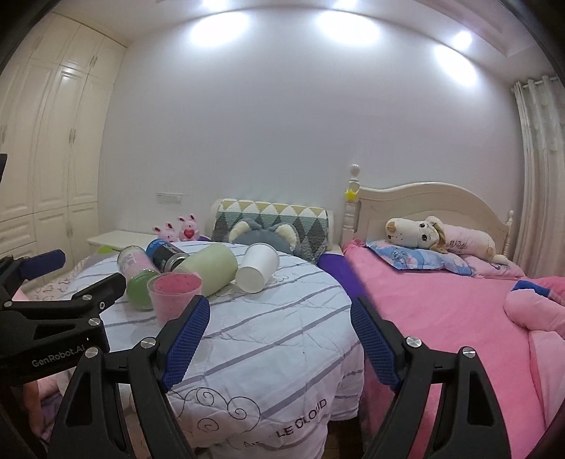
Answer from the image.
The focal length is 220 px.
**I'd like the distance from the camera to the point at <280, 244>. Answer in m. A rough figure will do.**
approx. 1.1 m

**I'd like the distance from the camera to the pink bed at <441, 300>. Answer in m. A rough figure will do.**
approx. 0.6 m

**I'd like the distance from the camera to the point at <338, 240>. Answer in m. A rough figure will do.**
approx. 1.4 m

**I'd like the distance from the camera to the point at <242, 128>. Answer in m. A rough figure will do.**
approx. 1.3 m

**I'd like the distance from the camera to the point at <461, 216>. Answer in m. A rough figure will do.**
approx. 1.2 m

